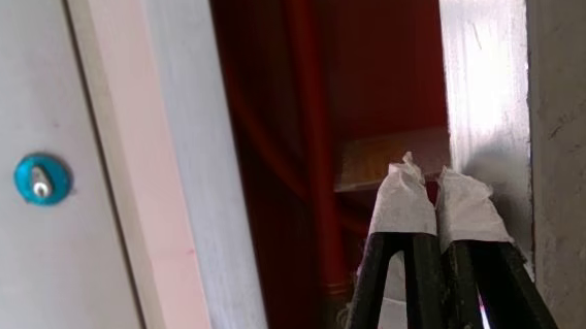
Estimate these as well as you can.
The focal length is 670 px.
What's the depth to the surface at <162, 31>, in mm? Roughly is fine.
Seen from the camera, the surface at <162, 31> lies at a depth of 399 millimeters.
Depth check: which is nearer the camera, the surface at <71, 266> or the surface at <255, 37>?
The surface at <71, 266> and the surface at <255, 37> differ in depth, and the closer of them is the surface at <255, 37>.
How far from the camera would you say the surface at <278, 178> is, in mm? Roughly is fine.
The picture puts the surface at <278, 178> at a depth of 550 millimeters.
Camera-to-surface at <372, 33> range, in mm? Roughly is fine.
The camera is separated from the surface at <372, 33> by 550 millimeters.
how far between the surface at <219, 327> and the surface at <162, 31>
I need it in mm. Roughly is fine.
A straight line from the surface at <219, 327> to the surface at <162, 31> would be 185 millimeters long.
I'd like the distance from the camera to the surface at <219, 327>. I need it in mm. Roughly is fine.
In camera coordinates, the surface at <219, 327> has a depth of 434 millimeters.
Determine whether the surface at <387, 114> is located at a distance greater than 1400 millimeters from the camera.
No
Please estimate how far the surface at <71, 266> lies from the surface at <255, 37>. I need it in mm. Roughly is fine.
distance from the surface at <71, 266> to the surface at <255, 37> is roughly 269 millimeters
